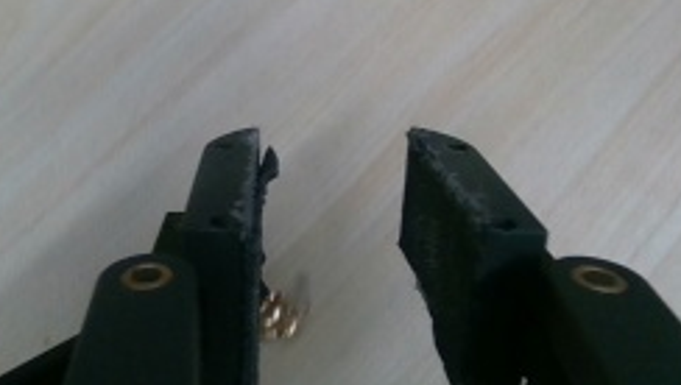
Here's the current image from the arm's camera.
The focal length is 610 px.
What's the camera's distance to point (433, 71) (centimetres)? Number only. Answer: 15.7
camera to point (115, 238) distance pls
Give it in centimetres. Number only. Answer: 13.7
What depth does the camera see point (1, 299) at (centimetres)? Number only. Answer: 13.0
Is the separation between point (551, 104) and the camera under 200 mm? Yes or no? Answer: Yes.
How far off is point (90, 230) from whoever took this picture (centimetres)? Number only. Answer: 13.6
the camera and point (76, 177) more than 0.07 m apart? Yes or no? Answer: Yes.
